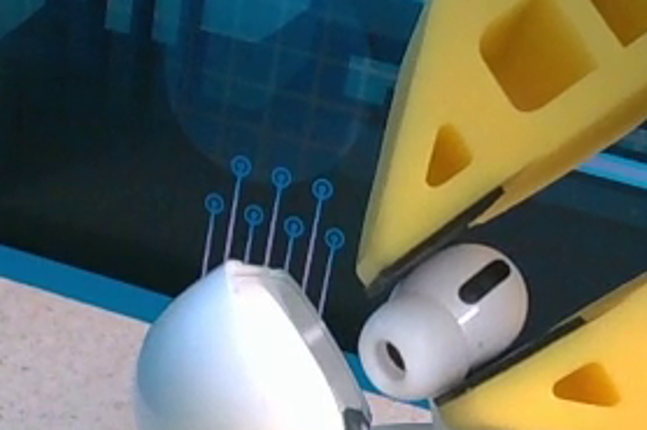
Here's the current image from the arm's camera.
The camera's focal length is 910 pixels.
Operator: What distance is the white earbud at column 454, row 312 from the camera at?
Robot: 0.100 m
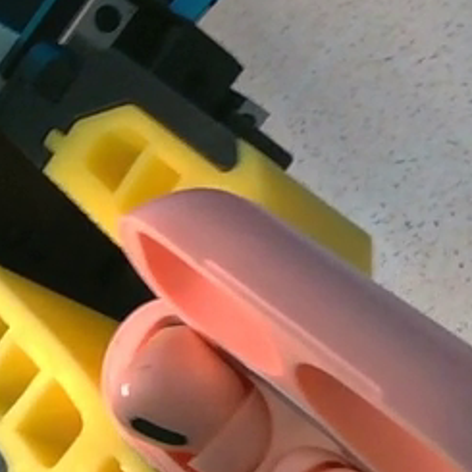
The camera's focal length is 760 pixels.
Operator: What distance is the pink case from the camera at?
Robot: 0.074 m
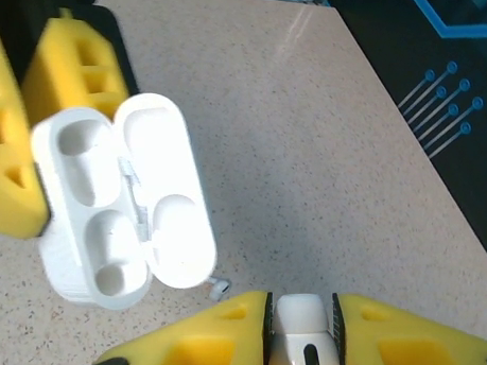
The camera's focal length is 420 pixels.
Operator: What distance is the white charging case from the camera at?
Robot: 0.127 m
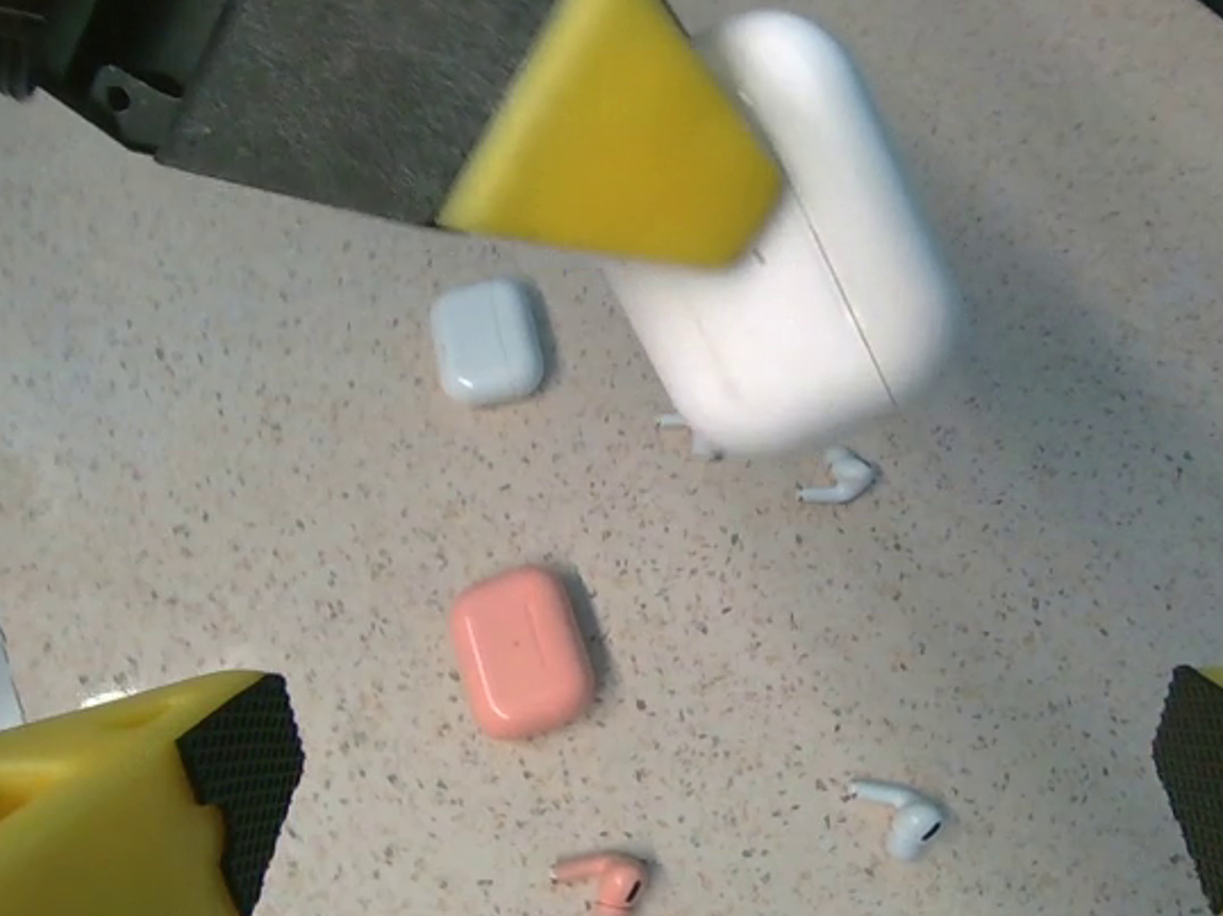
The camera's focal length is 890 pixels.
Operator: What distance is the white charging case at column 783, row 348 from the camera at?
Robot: 0.121 m
